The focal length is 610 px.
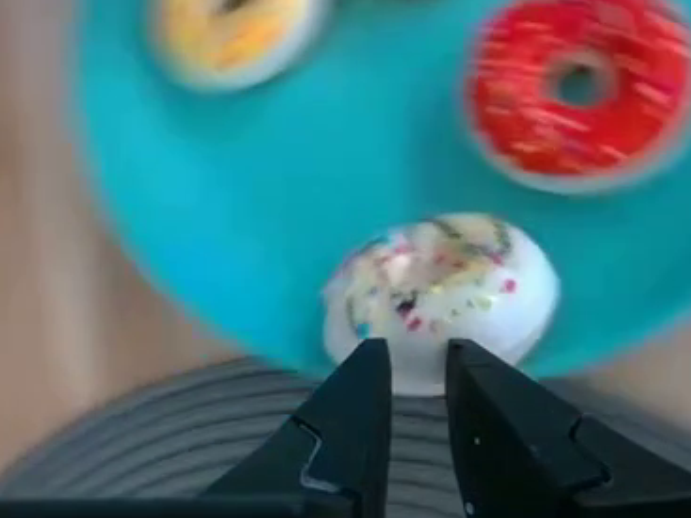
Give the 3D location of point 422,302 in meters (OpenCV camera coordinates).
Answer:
(0.016, 0.009, 0.124)

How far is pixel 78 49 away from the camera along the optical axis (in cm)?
17.8

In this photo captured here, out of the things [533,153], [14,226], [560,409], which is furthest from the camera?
[14,226]

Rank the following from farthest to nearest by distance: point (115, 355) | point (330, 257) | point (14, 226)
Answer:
1. point (14, 226)
2. point (115, 355)
3. point (330, 257)

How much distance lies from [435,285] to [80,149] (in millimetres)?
135

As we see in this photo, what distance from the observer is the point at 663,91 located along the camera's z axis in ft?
0.41

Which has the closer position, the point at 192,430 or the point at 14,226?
the point at 192,430

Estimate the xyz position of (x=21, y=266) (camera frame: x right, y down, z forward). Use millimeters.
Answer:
(-105, 3, 201)

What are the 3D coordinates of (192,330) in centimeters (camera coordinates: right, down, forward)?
(-4.3, 2.0, 17.6)

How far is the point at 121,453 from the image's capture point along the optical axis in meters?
0.18

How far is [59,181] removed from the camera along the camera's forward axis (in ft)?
0.66

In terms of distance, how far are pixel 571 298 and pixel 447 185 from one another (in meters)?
0.04

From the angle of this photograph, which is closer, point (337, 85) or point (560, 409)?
point (560, 409)

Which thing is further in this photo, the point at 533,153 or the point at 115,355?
the point at 115,355

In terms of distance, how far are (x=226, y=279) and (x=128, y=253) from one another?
0.04m

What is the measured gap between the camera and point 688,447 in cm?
12.8

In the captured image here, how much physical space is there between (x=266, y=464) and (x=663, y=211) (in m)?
0.11

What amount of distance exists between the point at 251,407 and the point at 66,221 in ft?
0.29

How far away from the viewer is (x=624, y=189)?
5.49 inches

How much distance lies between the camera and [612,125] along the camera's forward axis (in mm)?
128

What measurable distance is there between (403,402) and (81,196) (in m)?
0.12

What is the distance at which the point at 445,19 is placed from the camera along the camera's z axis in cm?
15.8

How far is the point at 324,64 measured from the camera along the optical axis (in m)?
0.17
